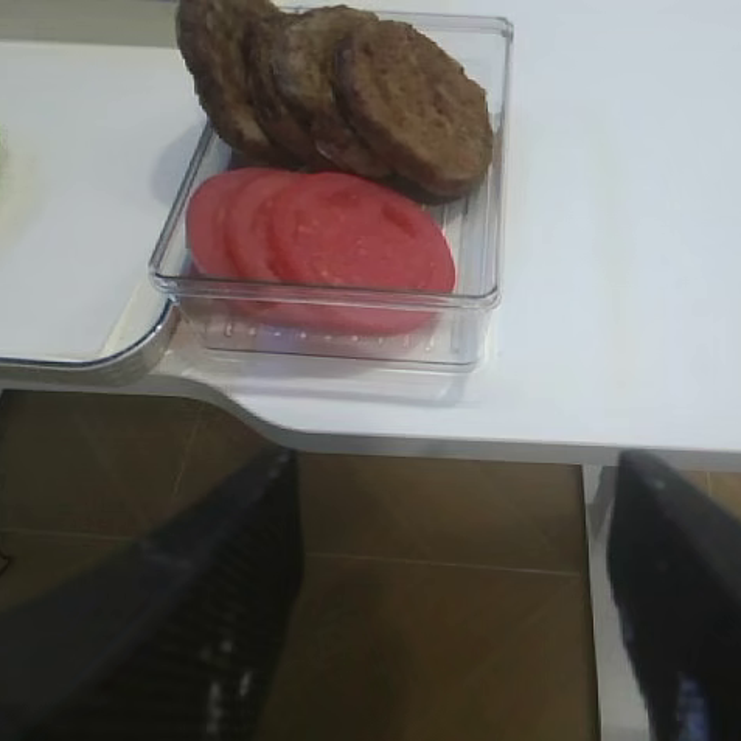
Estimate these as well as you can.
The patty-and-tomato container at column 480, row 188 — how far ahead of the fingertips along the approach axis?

27.8 centimeters

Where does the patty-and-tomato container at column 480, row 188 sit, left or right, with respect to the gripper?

right

